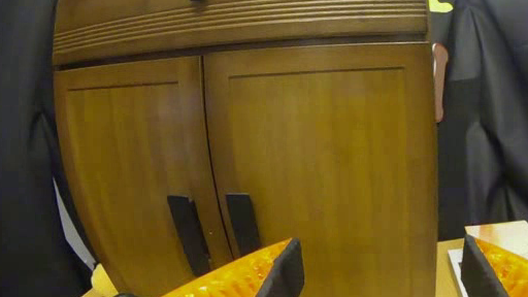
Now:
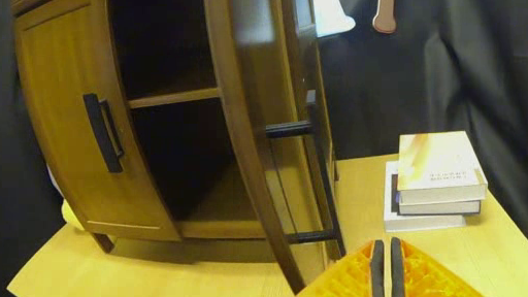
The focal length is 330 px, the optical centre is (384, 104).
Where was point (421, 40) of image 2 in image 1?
[463, 128]
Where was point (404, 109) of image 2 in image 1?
[451, 197]
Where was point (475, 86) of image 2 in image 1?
[517, 174]
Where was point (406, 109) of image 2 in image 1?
[453, 198]
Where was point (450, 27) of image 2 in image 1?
[492, 115]
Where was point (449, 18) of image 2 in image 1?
[491, 105]
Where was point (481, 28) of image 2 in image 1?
[524, 115]
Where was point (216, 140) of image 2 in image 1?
hidden
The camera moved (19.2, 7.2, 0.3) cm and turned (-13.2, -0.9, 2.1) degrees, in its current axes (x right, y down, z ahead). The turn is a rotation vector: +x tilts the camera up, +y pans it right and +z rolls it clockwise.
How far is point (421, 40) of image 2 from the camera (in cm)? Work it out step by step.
Match in image 1: (463, 128)
Lens distortion: too large to triangulate
Depth by eye ≈ 129.9 cm
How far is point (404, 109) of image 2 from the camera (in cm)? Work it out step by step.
Match in image 1: (451, 197)
Lens distortion: too large to triangulate
Depth by eye ≈ 132.0 cm
